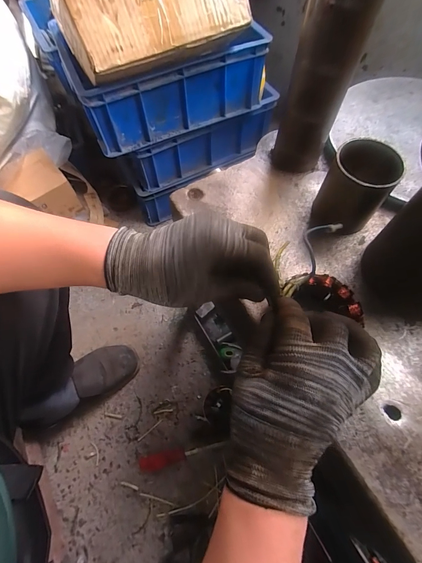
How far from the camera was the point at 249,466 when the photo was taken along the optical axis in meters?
0.221

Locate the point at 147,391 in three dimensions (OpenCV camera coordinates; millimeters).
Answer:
(-152, 261, 705)

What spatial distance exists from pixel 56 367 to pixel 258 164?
48.7 cm

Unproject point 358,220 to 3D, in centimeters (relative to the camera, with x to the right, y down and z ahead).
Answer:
(17.5, -7.3, 34.5)

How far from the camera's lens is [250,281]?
25.9cm

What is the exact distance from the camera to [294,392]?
21.1cm

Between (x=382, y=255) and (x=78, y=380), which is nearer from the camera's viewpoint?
(x=382, y=255)

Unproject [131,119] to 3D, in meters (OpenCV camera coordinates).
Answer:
(-0.161, -0.331, 0.582)

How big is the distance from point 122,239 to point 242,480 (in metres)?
0.213

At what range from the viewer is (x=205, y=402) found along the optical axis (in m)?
0.674

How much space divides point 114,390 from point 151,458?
0.553 ft

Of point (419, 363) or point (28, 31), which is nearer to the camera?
point (419, 363)

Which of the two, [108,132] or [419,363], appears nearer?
[419,363]

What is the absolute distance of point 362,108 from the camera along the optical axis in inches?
17.05

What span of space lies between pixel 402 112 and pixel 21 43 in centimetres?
92.6

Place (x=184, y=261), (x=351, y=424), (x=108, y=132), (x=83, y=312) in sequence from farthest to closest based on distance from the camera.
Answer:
(x=83, y=312) > (x=108, y=132) > (x=351, y=424) > (x=184, y=261)

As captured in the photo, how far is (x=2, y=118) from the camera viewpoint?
507 millimetres

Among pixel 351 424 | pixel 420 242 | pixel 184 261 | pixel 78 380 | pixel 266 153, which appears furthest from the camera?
pixel 78 380

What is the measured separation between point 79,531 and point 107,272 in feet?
2.095

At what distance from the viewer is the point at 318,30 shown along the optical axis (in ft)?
0.865

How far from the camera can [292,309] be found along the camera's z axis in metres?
0.248

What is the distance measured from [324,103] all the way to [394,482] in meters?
0.376

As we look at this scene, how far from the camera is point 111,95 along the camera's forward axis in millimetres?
520
